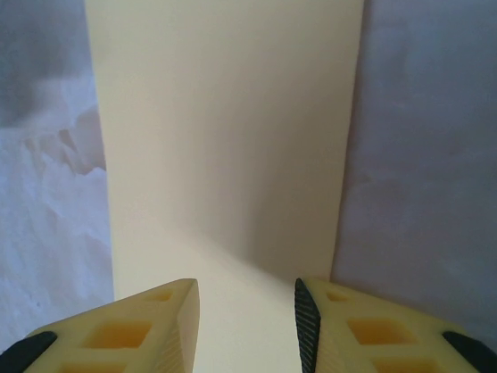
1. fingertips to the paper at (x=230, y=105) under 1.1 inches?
No
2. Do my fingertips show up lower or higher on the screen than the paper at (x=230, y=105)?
Lower
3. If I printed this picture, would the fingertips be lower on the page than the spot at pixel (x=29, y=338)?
No
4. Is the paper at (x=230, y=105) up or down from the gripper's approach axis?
Up
